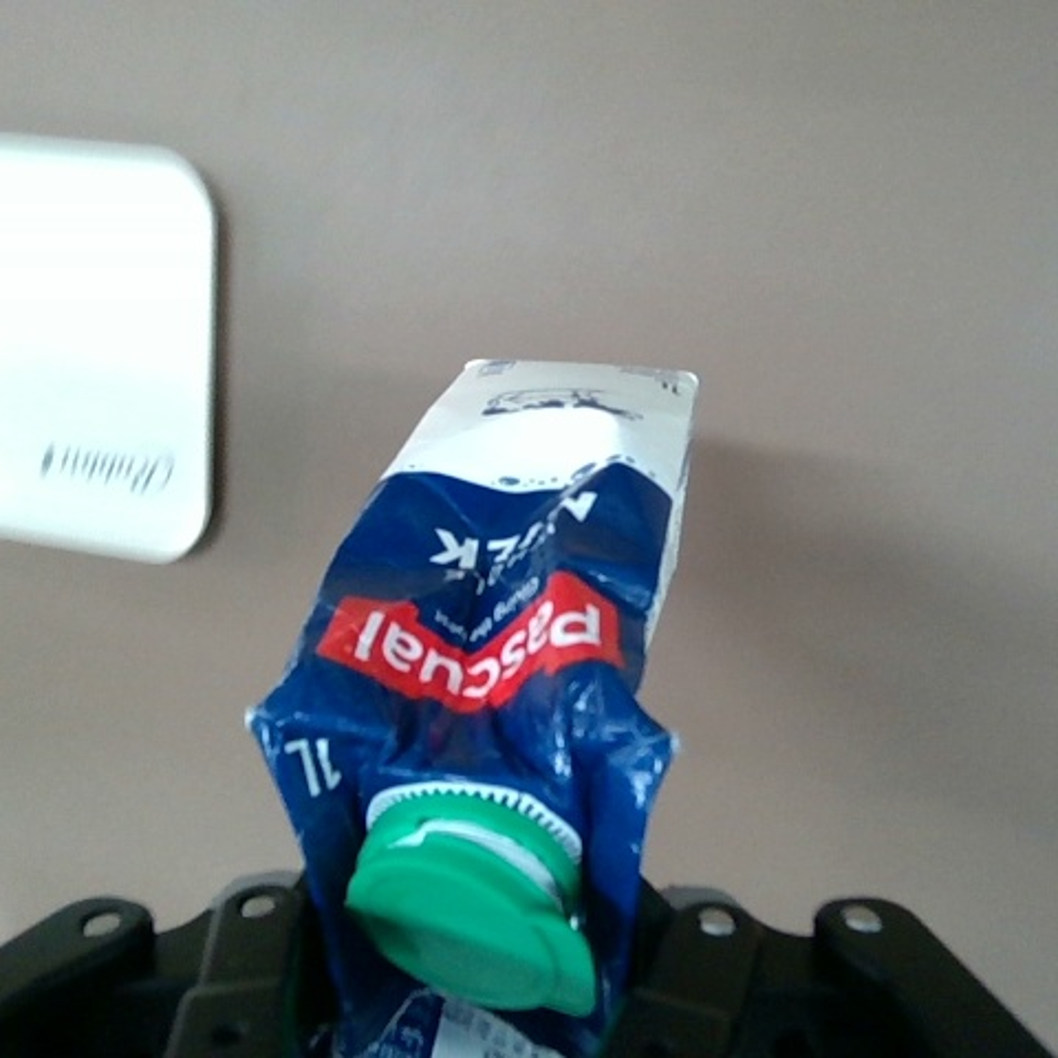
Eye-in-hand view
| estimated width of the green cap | 30 mm. |
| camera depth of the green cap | 107 mm. |
